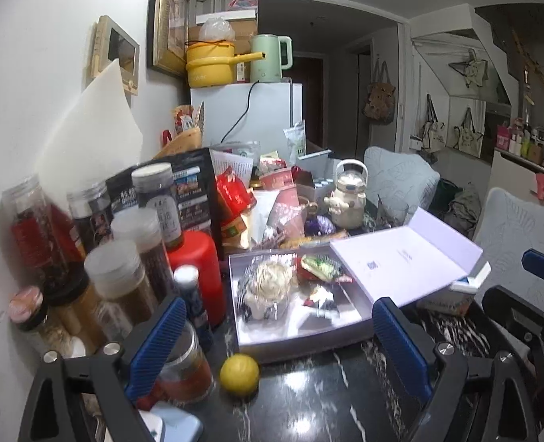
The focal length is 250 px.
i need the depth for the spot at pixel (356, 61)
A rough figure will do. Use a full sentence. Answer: The picture puts the spot at pixel (356, 61) at a depth of 2669 millimetres.
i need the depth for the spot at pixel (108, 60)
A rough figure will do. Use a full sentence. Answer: The picture puts the spot at pixel (108, 60) at a depth of 335 millimetres.
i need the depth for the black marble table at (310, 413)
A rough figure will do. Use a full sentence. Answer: The picture puts the black marble table at (310, 413) at a depth of 247 millimetres.
